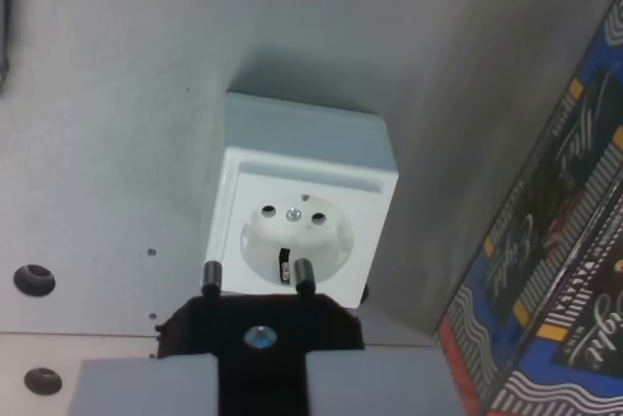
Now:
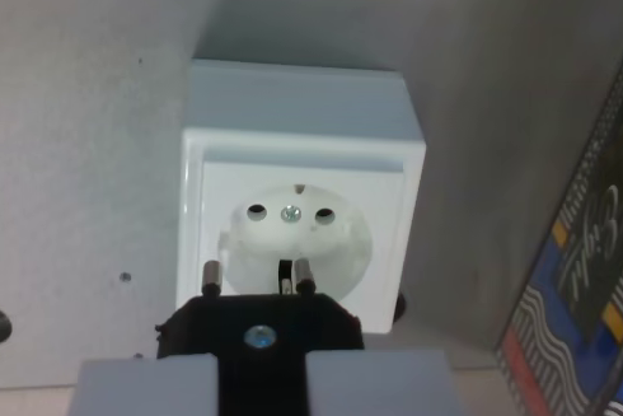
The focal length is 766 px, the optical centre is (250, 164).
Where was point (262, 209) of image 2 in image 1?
[272, 209]
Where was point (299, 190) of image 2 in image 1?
[305, 198]
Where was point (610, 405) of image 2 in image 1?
[513, 373]
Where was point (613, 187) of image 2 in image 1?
[529, 216]
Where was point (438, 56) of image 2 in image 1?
[411, 106]
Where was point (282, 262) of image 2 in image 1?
[283, 250]
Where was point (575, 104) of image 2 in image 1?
[509, 151]
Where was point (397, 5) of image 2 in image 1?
[385, 66]
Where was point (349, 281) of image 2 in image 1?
[332, 268]
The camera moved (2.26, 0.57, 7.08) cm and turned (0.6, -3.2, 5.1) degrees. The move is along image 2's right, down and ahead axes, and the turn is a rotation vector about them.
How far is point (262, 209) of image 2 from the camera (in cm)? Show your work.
Match in image 1: (272, 209)
Lens distortion: small
Without the rotation = (272, 209) rotated by (-0.6, 3.2, -5.1) degrees = (319, 213)
Shift in x = 319 - 262 = 57 px
Pixels from centre = 319 - 250 = 69 px
Depth = (focal length × move right - pixels from centre × move ahead) / shift = (766 × 2.26 - 69 × 7.08) / 57 = (1731.16 - 488.52) / 57 = 1242.64 / 57 = 21.8 cm
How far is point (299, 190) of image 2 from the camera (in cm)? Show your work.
Match in image 1: (305, 198)
Lens distortion: small
Without the rotation = (305, 198) rotated by (-0.6, 3.2, -5.1) degrees = (351, 199)
Shift in x = 351 - 299 = 52 px
Pixels from centre = 351 - 250 = 101 px
Depth = (focal length × move right - pixels from centre × move ahead) / shift = (766 × 2.26 - 101 × 7.08) / 52 = (1731.16 - 715.08) / 52 = 1016.08 / 52 = 19.5 cm
